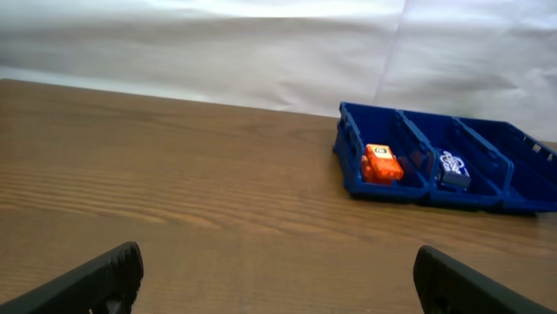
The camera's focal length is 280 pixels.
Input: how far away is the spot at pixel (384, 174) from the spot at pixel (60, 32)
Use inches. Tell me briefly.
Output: Roughly 25.9 inches.
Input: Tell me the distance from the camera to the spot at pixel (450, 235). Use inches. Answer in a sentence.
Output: The camera is 13.8 inches from the spot at pixel (450, 235).
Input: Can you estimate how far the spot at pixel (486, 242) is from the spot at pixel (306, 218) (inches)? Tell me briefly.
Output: Just about 8.9 inches.
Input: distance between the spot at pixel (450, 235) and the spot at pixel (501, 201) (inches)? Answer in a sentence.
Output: That's roughly 3.6 inches.
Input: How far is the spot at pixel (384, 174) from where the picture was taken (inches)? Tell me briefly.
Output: Roughly 15.1 inches from the viewpoint.
